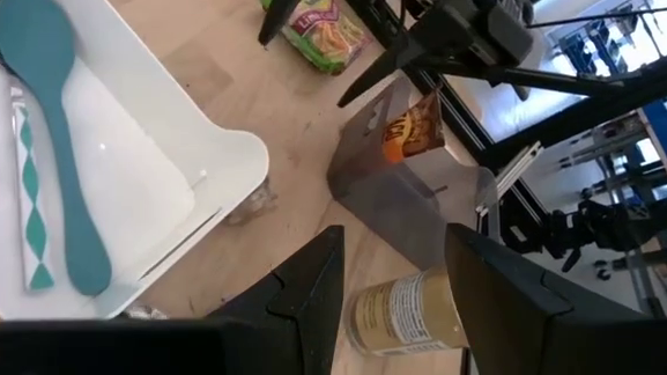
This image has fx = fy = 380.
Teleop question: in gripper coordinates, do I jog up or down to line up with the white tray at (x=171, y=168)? down
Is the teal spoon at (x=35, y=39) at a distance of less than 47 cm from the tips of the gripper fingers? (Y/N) Y
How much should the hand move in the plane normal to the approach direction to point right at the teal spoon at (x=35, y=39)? 19.7 cm to the left; 5.3 cm up
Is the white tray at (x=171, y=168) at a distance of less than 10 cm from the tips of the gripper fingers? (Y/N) N
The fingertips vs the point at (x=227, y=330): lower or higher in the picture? higher
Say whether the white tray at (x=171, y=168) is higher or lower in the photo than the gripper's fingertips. higher
